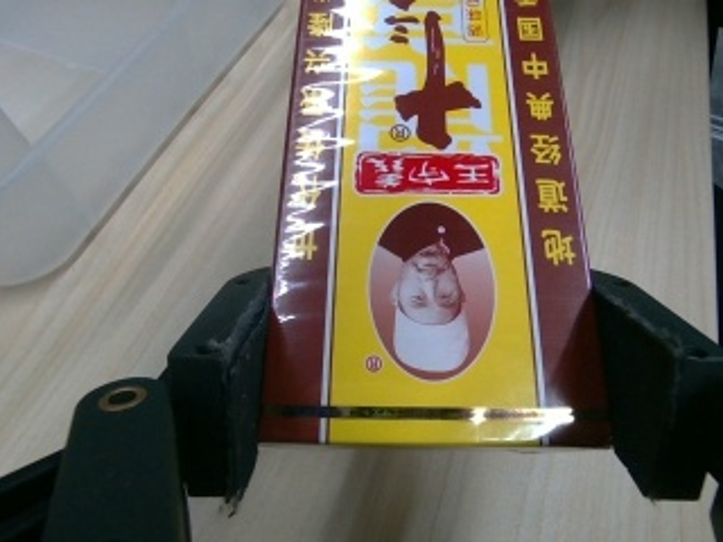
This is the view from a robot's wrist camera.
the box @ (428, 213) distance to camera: 92 millimeters
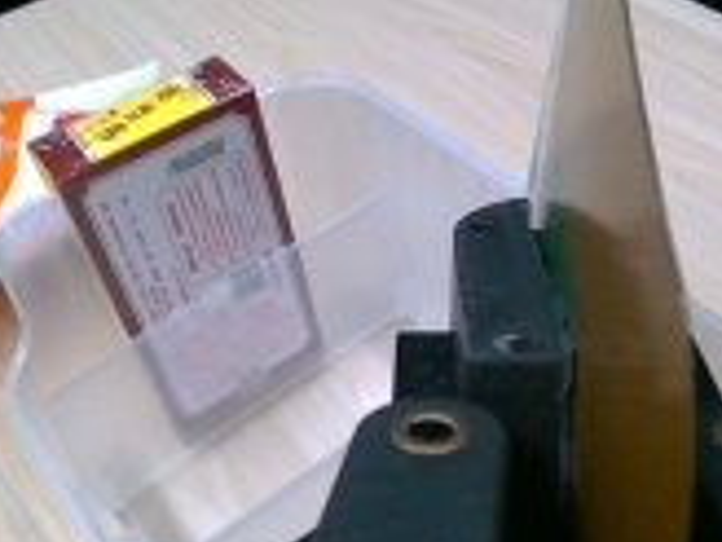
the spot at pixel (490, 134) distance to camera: 434 millimeters
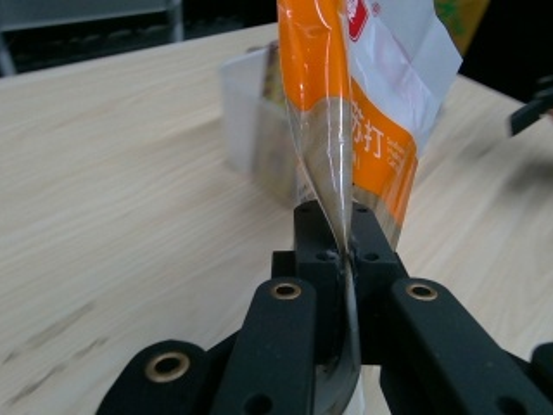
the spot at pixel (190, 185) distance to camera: 332 millimeters
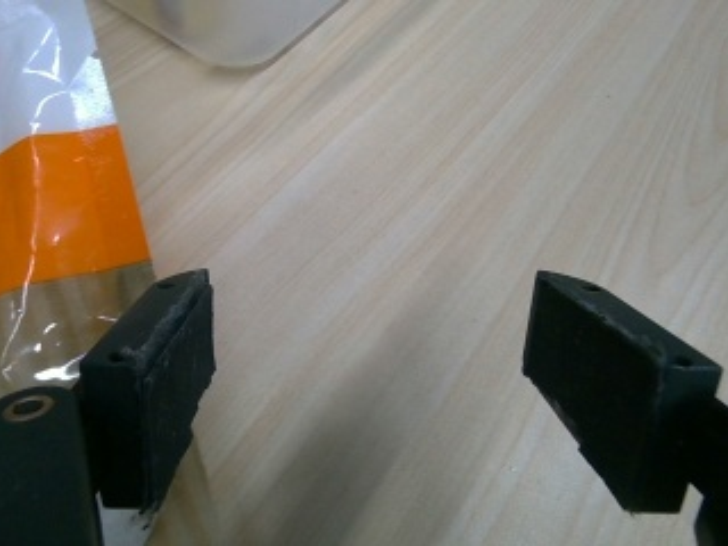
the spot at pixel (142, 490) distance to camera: 67 millimeters
